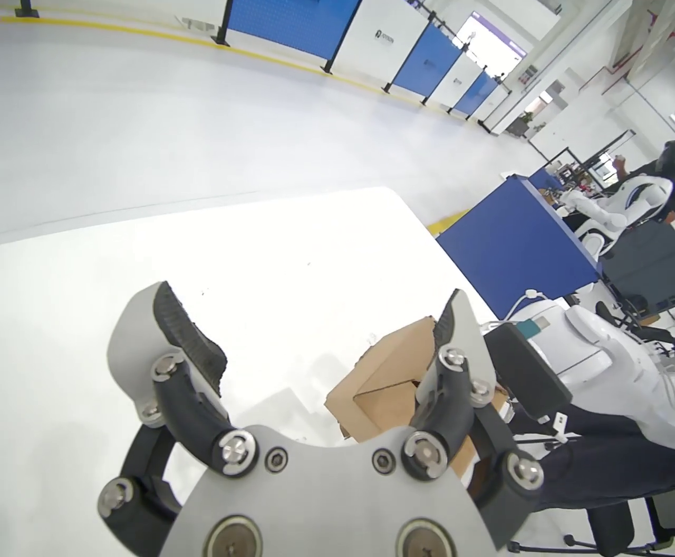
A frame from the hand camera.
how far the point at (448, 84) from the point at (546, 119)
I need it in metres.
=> 2.84 metres
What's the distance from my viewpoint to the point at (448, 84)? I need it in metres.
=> 4.12 metres
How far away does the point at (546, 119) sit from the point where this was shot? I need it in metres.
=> 5.08 metres
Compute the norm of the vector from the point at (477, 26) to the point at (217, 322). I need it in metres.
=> 6.52 metres
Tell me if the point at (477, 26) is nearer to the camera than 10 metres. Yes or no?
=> yes
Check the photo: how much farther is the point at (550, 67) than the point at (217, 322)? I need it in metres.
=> 3.83 metres
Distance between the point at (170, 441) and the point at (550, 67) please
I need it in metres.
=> 7.07 metres
